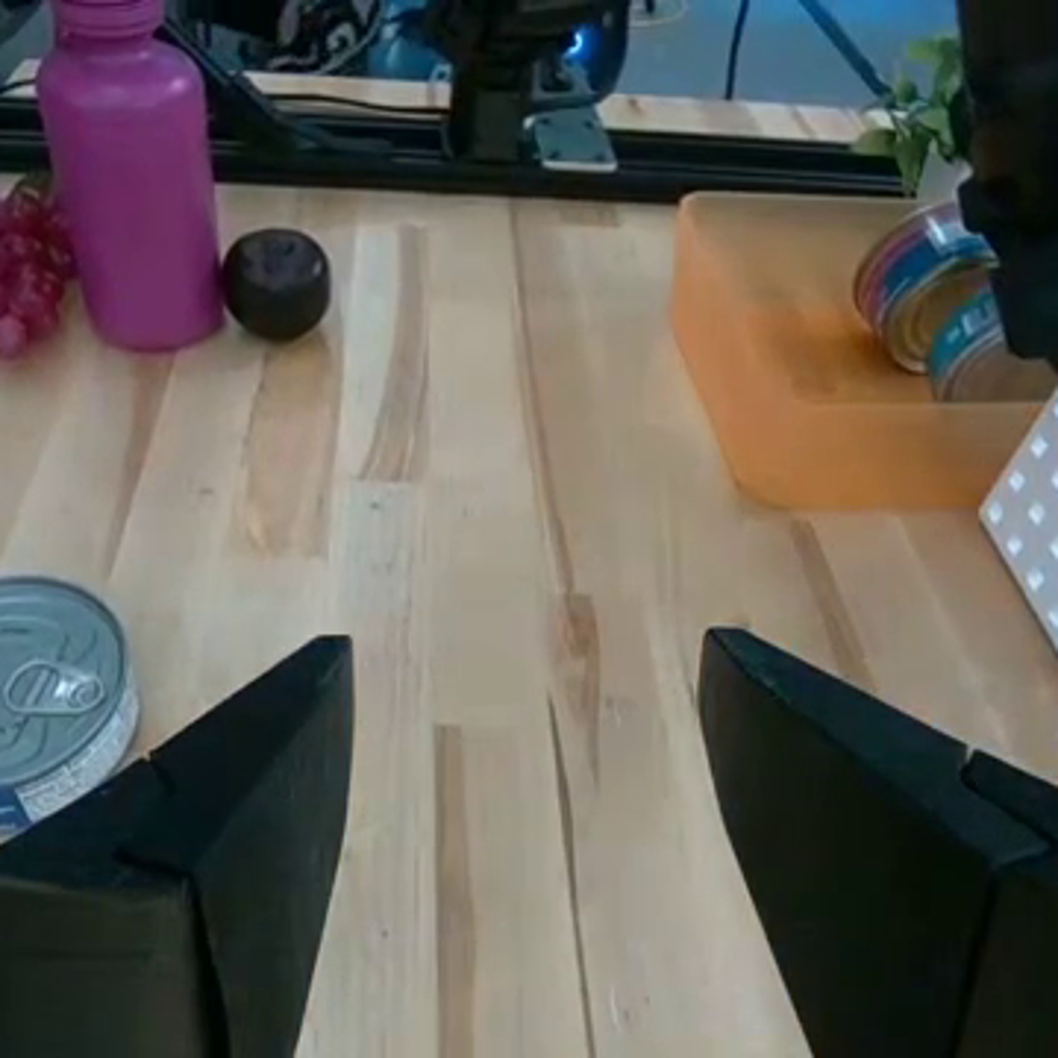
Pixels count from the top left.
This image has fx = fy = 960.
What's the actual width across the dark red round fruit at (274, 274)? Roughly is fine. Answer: 5 cm
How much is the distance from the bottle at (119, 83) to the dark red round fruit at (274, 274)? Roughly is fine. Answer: 11 cm
